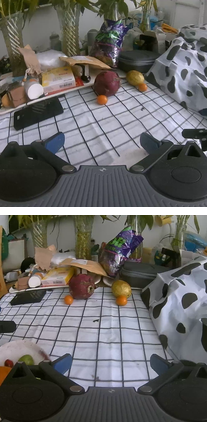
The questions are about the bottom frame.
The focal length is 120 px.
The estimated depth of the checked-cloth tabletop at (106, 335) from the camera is 25.1 cm.
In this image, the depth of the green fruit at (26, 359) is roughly 17.3 cm.
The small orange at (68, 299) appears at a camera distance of 33.0 cm.
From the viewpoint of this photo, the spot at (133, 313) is 30.4 cm away.
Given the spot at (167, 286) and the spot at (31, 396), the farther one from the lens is the spot at (167, 286).
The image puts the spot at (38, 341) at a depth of 24.0 cm.
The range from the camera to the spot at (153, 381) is 5.9 cm.
